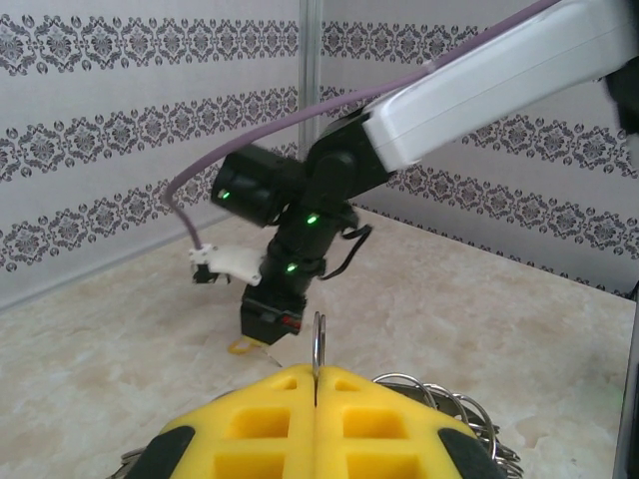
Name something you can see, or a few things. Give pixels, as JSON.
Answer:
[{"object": "key", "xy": [242, 345]}]

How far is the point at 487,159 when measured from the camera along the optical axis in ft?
2.446

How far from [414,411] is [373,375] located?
42.8 cm

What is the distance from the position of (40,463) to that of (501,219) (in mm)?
790

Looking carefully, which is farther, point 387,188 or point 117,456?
point 387,188

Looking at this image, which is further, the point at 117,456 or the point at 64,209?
the point at 64,209

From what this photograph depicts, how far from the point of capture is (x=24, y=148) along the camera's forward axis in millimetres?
551

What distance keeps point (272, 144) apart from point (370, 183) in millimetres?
648

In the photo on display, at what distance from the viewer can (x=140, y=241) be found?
739mm

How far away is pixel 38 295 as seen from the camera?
1.997 feet

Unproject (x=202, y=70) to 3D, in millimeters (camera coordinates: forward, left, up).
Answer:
(728, 206, 322)

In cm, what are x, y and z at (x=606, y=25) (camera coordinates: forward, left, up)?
(24.7, -18.6, 13.8)

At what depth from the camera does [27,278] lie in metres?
0.605

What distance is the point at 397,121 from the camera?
0.301 metres

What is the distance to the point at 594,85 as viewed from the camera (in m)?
0.600

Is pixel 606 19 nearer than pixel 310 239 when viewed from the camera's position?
Yes

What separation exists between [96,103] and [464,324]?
2.130 ft

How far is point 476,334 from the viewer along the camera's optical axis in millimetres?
540
